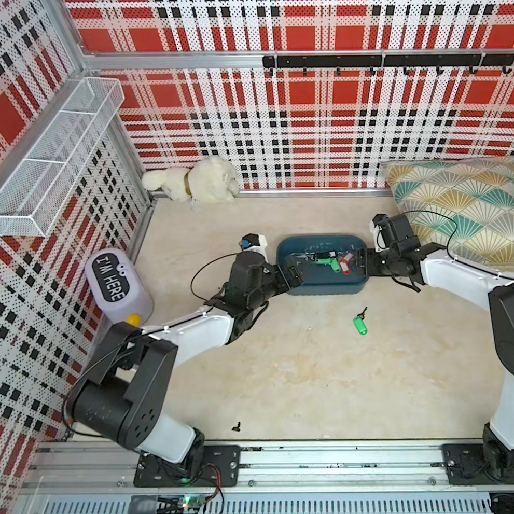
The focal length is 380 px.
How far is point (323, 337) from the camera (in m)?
0.926
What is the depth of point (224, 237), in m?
1.147
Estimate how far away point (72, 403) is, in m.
0.451
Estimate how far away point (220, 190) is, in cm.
115.3
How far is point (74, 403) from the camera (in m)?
0.451
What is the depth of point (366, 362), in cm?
88.9
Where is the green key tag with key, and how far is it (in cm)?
(358, 320), 95.4 cm
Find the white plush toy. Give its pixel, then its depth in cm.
(211, 180), 114.1 cm
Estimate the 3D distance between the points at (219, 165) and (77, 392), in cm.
78.4
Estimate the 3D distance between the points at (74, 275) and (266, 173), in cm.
61.7
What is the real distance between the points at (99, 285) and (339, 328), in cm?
58.7
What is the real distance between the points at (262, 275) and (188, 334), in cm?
21.6
